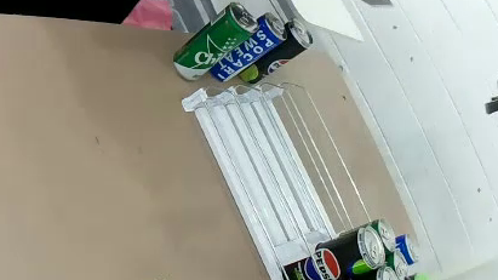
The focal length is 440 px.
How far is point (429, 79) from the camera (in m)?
1.805
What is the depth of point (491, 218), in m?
1.720
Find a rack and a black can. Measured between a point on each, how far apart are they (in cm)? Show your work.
Rack: at (291, 183), depth ≈ 71.9 cm
Black can: at (356, 249), depth ≈ 51.9 cm
Difference across the image ≈ 8.5 cm
Depth difference = 71.9 − 51.9 = 20.0 cm
Straight-line distance = √(difference across the image² + depth difference²) = √(8.5² + 20.0²) = 21.7 cm
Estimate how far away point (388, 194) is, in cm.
105.3
